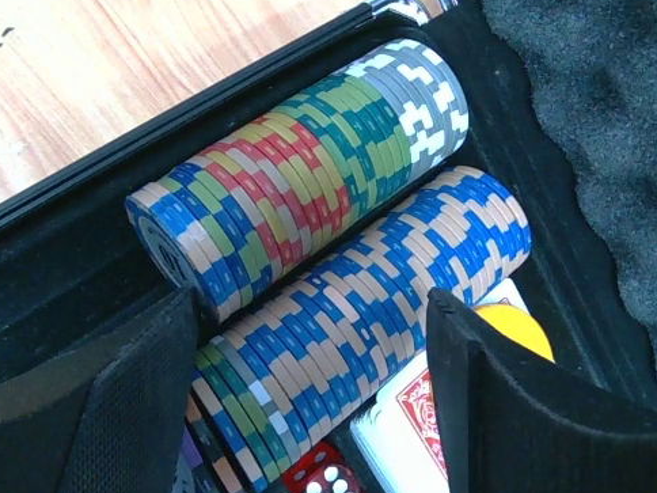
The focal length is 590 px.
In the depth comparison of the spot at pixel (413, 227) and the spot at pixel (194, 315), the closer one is the spot at pixel (194, 315).
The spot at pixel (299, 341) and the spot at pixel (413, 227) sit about 46 mm from each other.
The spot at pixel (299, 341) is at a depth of 146 mm.
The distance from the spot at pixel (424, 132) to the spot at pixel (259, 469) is 95 mm.
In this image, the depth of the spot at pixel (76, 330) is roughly 156 mm.
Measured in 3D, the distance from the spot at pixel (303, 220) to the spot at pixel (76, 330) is 68 mm.
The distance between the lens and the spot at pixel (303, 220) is 143 mm.
